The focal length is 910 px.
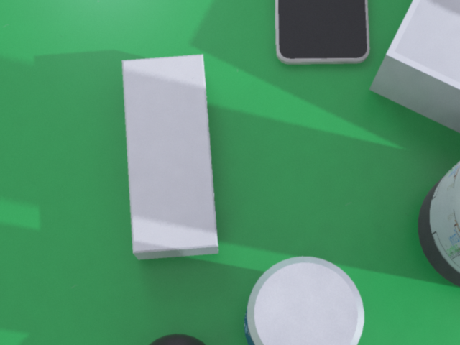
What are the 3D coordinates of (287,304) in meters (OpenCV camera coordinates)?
(0.032, 0.074, 0.510)

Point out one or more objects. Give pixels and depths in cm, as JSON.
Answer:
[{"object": "block", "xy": [169, 157], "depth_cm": 61.5}]

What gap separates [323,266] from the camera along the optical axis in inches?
20.27

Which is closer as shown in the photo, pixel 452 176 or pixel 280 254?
pixel 452 176

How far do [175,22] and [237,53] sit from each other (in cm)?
5.2

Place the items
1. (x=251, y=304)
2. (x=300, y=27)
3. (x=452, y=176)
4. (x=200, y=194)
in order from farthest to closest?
(x=300, y=27) → (x=200, y=194) → (x=452, y=176) → (x=251, y=304)

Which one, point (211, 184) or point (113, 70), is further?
point (113, 70)

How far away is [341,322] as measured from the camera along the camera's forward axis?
1.667 feet

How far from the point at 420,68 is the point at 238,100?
0.455 feet

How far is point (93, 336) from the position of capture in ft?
2.057

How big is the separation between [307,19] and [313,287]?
0.771 feet

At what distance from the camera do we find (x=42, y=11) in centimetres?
67.8

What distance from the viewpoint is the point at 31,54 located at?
67.1 cm

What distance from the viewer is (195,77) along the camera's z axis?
62.7cm

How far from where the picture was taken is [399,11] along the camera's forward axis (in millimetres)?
678

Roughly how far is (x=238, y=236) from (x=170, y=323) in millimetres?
76

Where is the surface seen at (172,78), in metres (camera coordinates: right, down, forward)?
(-0.040, -0.065, 0.627)

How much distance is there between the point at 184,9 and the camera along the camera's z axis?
2.225 feet
